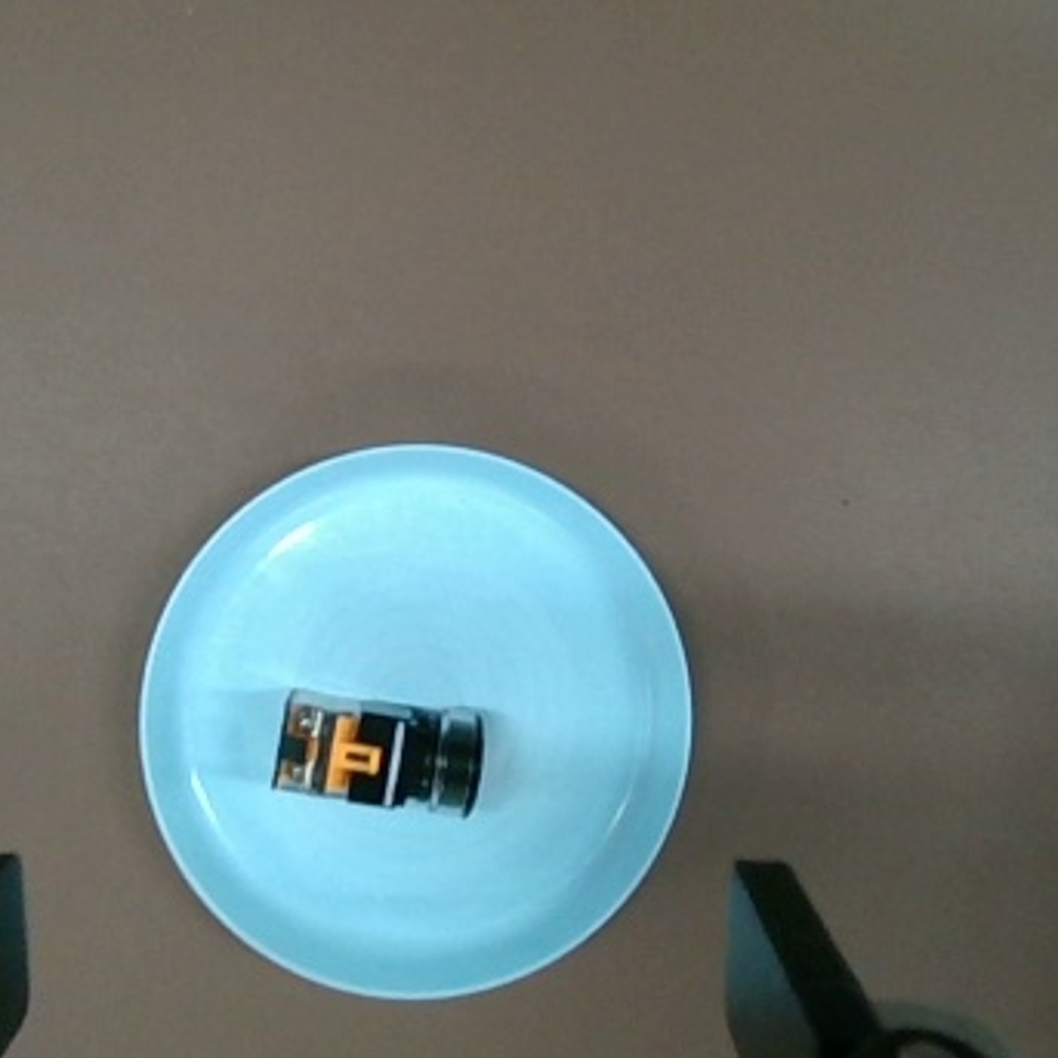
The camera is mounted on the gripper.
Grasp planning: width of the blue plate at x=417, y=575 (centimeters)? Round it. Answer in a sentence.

From the image, the width of the blue plate at x=417, y=575 is estimated at 19 centimeters.

